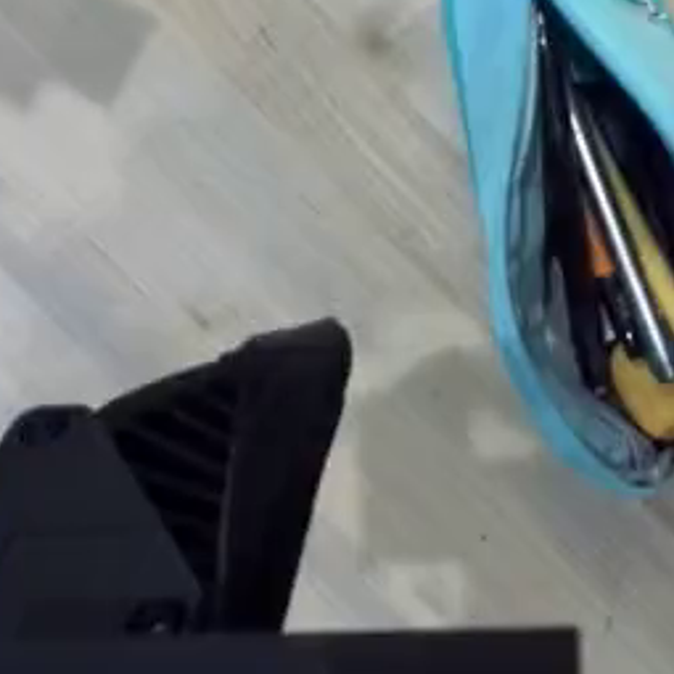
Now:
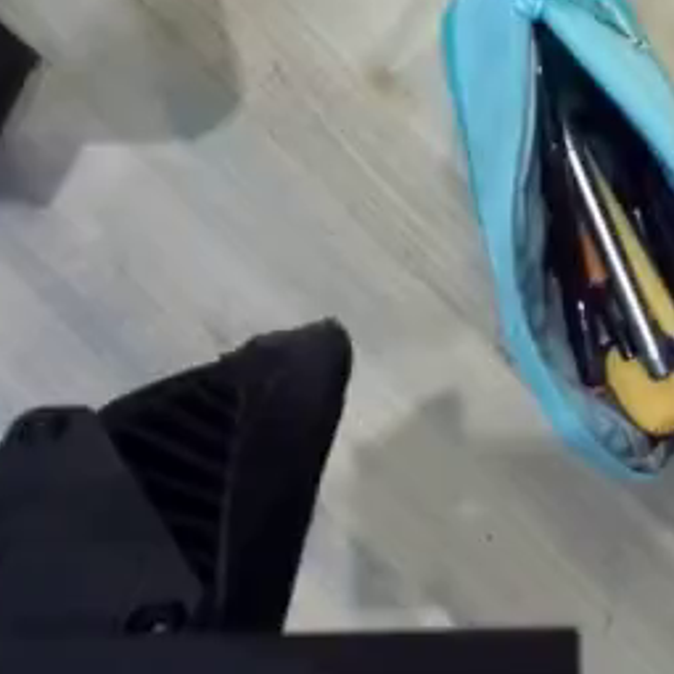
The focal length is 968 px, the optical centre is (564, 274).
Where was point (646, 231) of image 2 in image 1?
[656, 219]
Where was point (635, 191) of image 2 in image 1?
[645, 176]
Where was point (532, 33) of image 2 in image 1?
[534, 6]
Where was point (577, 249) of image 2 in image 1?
[582, 237]
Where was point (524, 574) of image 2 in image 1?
[519, 576]
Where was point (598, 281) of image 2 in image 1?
[604, 273]
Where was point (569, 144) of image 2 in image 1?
[575, 123]
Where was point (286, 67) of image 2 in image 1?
[272, 29]
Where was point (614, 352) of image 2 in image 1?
[619, 351]
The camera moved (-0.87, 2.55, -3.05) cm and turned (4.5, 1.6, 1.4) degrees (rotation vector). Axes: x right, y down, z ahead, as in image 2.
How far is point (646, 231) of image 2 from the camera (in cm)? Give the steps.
Match in image 1: (656, 219)
Lens distortion: small
Without the rotation = (656, 219) rotated by (-4.5, -1.6, -1.4) degrees = (628, 293)
Disparity in y = 293 − 231 = 62 px
Pixels from centre = 293 − 274 = 19 px
Depth = (focal length × move down − pixels from centre × move ahead) ÷ disparity = (968 × 2.55 − 19 × (-3.05)) ÷ 62 = (2468.4 − (-57.95)) ÷ 62 = 2526.35 ÷ 62 = 40.7 cm
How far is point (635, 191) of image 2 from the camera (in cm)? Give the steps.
Match in image 1: (645, 176)
Lens distortion: small
Without the rotation = (645, 176) rotated by (-4.5, -1.6, -1.4) degrees = (616, 251)
Disparity in y = 251 − 191 = 60 px
Pixels from centre = 251 − 274 = -23 px
Depth = (focal length × move down − pixels from centre × move ahead) ÷ disparity = (968 × 2.55 − (-23) × (-3.05)) ÷ 60 = (2468.4 − 70.15) ÷ 60 = 2398.25 ÷ 60 = 40.0 cm
